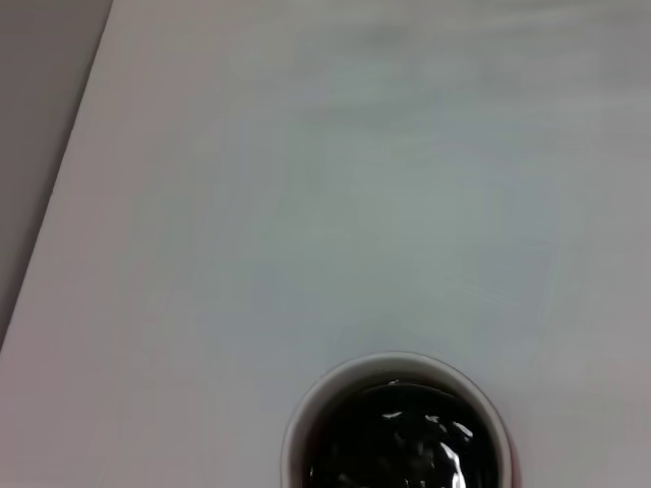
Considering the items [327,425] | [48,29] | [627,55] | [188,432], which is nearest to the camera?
[327,425]

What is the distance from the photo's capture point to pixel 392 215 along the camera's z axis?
35.5 cm

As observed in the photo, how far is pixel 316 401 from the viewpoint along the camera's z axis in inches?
9.56

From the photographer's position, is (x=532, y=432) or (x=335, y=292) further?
(x=335, y=292)

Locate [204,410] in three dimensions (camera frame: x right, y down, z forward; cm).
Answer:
(-6.0, 8.6, 32.7)

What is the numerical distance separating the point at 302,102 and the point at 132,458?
0.237 meters

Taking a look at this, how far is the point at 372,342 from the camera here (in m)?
0.324

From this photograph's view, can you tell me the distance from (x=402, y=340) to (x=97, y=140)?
255 mm

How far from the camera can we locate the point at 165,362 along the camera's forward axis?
0.344 metres

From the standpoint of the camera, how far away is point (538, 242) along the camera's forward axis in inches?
12.94

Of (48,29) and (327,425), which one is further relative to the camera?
(48,29)

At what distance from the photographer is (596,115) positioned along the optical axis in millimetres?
355

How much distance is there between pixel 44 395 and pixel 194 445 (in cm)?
9.8

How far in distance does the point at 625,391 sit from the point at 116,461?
25.3 cm

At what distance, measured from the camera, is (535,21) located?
39.4cm

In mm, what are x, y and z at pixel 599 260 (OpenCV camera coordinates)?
(142, 7, 317)

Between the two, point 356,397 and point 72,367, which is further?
point 72,367

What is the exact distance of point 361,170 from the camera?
37.3 centimetres

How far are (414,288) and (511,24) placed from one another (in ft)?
0.621

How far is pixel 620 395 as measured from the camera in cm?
28.7

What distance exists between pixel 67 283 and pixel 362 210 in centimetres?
18.6

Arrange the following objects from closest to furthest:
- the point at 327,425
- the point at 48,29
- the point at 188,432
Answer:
the point at 327,425 < the point at 188,432 < the point at 48,29

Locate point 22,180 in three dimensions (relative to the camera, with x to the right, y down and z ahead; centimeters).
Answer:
(-19.0, -4.3, 40.2)
